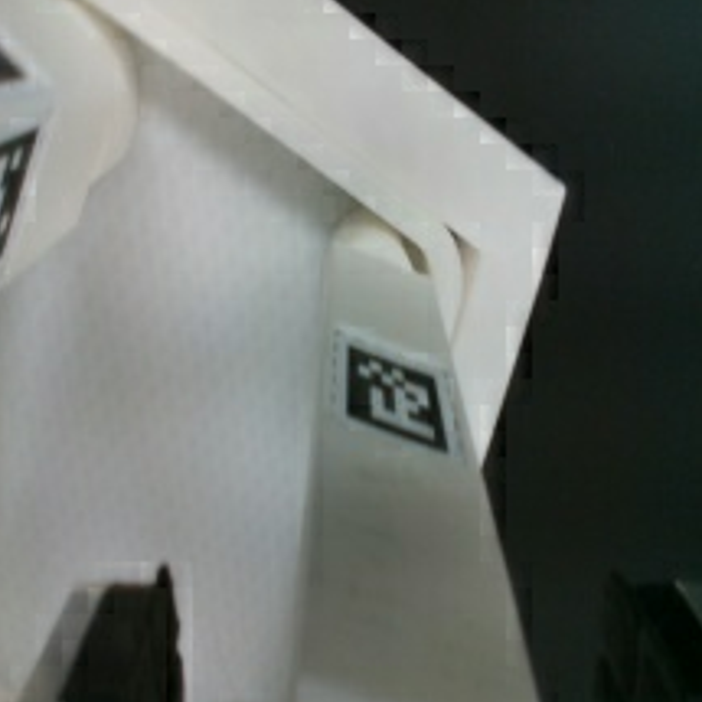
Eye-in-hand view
The surface at (641, 112) appears at a camera distance of 190mm.
The surface at (657, 239) sits 199mm from the camera.
The range from the camera to the surface at (60, 311) is 191mm.
